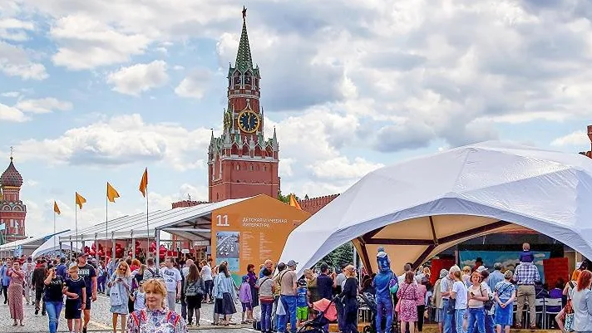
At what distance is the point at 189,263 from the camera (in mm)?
20662

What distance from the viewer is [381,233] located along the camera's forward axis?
24.4 meters

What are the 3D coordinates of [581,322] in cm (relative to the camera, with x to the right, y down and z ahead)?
(348, 191, 1200)

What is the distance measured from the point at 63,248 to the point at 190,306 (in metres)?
28.1

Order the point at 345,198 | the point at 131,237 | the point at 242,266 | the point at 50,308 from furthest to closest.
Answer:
the point at 131,237, the point at 242,266, the point at 345,198, the point at 50,308

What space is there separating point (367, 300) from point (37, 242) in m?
38.8

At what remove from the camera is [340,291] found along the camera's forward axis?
1890cm

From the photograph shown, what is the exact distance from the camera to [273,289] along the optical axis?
61.9 ft

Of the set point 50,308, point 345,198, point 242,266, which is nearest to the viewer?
point 50,308

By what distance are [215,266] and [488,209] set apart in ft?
26.5

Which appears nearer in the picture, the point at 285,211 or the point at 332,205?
the point at 332,205

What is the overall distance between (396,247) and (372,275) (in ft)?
7.45

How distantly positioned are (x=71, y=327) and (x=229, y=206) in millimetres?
10092

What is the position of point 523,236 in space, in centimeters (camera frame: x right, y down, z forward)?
(540, 166, 2350)

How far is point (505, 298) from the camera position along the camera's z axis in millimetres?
17112

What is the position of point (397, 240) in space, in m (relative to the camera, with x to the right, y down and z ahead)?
(2.53, 1.84, 24.72)

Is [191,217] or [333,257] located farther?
[333,257]

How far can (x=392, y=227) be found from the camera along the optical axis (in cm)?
2431

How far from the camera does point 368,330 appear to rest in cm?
1913

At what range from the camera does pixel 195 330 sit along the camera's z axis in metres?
19.8

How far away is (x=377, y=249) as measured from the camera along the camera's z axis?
24.7 metres

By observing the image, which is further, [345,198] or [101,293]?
[101,293]

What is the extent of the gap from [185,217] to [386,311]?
36.3 ft
